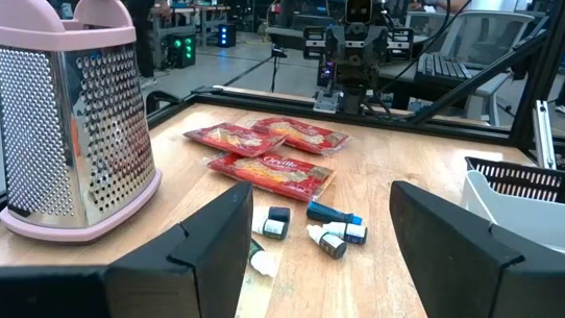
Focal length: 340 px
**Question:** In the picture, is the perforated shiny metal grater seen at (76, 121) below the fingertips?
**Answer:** no

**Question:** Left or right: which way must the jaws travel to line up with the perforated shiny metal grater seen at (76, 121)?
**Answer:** left

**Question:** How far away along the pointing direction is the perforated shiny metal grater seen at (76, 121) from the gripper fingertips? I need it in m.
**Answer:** approx. 0.185 m

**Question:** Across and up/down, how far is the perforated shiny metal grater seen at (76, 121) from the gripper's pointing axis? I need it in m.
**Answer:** left: 0.199 m, then down: 0.035 m

